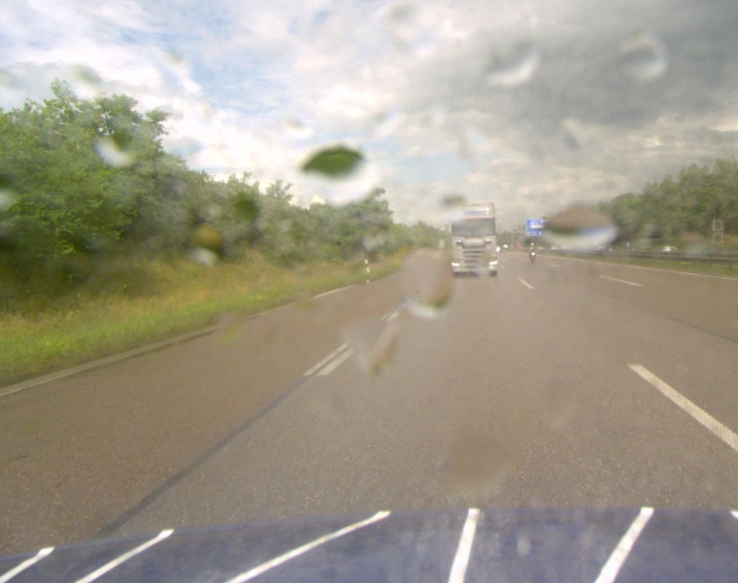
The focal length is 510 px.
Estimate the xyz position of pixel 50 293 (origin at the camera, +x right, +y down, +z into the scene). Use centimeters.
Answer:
(-908, -5, 1765)

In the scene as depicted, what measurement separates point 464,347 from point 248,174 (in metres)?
31.7

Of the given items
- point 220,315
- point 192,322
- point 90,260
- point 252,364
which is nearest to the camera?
point 252,364

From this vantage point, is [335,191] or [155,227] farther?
[335,191]

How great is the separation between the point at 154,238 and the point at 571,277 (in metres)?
18.7

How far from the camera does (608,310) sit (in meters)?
11.6

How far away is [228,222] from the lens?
30060 millimetres

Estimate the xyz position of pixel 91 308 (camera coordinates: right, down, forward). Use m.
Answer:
(-8.03, 0.42, 17.74)

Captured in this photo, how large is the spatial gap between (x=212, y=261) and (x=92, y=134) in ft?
28.8

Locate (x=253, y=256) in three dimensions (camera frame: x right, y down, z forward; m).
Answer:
(-6.53, -2.24, 33.38)

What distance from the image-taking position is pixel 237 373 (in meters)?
7.81

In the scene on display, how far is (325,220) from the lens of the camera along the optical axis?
5098cm

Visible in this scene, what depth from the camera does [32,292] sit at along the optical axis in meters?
17.1

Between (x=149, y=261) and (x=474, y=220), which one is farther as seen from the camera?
(x=474, y=220)

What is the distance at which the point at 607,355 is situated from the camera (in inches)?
277

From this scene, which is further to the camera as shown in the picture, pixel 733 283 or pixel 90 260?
pixel 90 260

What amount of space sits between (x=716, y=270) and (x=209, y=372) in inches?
844

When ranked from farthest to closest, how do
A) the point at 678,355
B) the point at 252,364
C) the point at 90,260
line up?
the point at 90,260 → the point at 252,364 → the point at 678,355

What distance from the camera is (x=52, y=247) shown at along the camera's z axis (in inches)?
665

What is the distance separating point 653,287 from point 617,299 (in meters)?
3.55

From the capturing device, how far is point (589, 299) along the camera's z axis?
1381 cm

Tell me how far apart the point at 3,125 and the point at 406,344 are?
1355 centimetres

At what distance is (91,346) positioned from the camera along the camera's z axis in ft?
33.0
